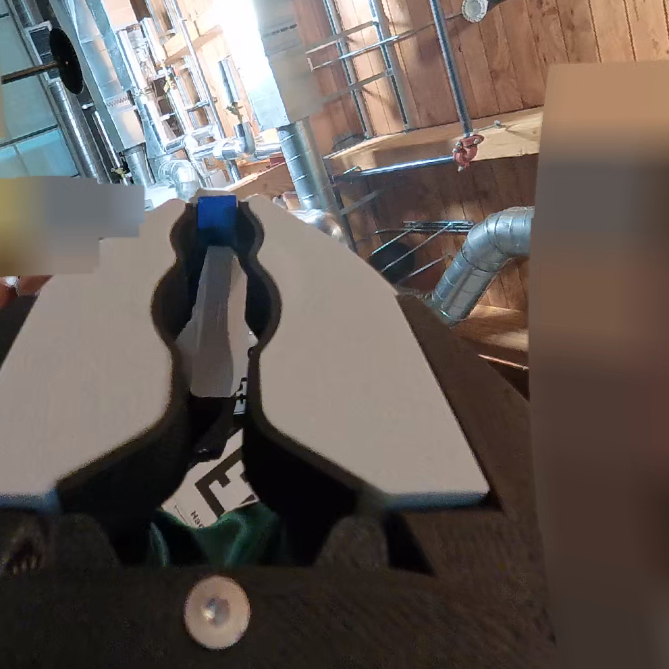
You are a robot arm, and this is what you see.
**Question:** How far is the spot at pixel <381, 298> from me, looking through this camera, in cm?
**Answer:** 10 centimeters

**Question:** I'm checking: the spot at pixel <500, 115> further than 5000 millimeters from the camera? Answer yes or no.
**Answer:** no

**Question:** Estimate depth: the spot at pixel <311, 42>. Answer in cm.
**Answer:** 339 centimeters

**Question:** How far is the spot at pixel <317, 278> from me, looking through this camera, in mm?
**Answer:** 99 millimeters

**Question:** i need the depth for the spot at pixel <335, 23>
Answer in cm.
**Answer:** 324 centimeters

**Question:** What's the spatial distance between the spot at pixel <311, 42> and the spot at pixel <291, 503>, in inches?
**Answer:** 152 inches

